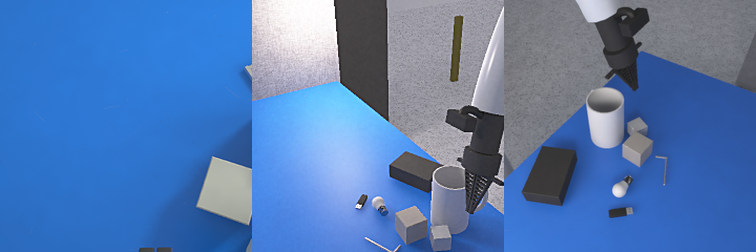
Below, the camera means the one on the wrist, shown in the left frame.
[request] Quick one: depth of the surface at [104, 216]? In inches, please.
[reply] 10.5 in
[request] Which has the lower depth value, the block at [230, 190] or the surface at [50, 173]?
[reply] The block at [230, 190]
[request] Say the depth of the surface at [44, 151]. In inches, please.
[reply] 11.5 in
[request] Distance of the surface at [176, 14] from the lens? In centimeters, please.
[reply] 29.2 cm
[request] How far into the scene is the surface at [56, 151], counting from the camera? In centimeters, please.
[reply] 28.9 cm
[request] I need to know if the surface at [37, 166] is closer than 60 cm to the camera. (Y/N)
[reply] Y
